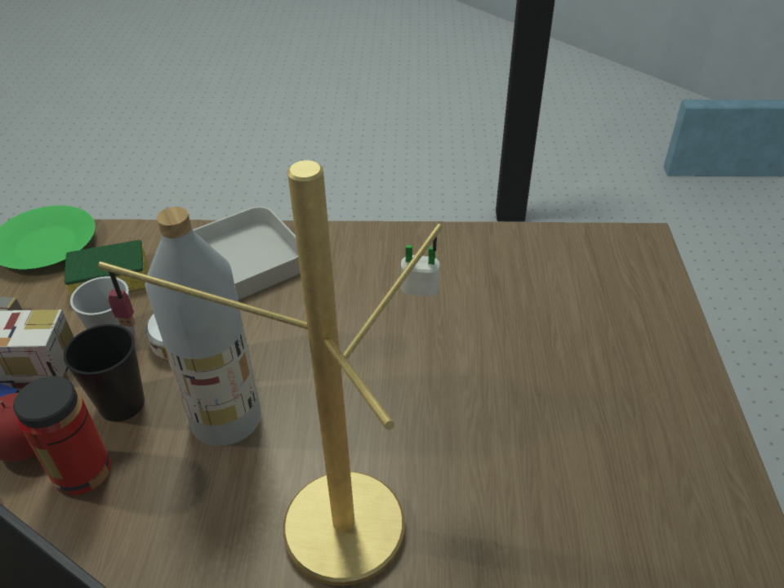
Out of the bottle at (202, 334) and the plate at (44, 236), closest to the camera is the bottle.
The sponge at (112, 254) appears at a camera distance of 1102mm.
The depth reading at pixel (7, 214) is 2384mm.
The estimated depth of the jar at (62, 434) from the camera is 774mm.
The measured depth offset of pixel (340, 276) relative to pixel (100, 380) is 261mm.
